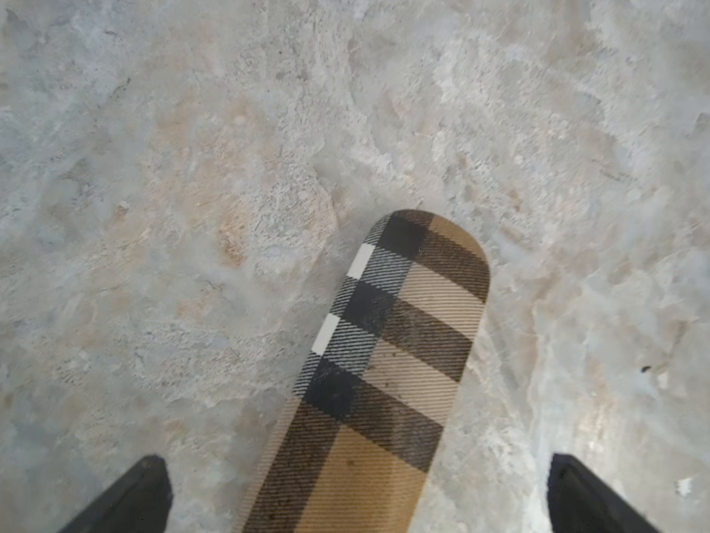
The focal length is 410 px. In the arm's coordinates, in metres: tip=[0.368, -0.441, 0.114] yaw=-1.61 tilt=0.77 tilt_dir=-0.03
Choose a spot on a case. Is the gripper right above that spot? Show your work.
Case: pixel (387, 373)
Spot straight below the gripper: (363, 434)
Gap right in the image: about 0.009 m
Gap up in the image: about 0.020 m
Image right, in the arm's axes = (cos(yaw), sin(yaw)) = (cos(-1.61), sin(-1.61)) = (-0.039, -0.999)
Image up, in the arm's axes = (-sin(yaw), cos(yaw)) = (0.999, -0.039)
Move = gap right * image right + gap up * image up = 0.009 * (-0.039, -0.999) + 0.020 * (0.999, -0.039) = (0.020, -0.010) m
New position = tip + move = (0.368, -0.441) + (0.020, -0.010) = (0.388, -0.451) m
Length of the move = sqrt(0.020^2 + (-0.010)^2) = 0.022 m
Lined up (within 0.02 m)? 0.022 >= 0.02, so no
